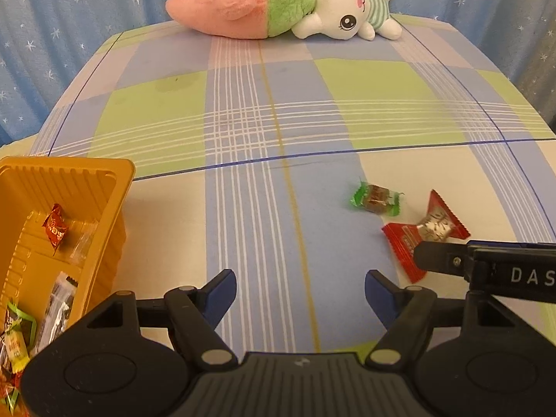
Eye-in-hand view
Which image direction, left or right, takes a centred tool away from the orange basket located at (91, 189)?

right

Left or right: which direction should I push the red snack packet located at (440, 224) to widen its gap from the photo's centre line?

right

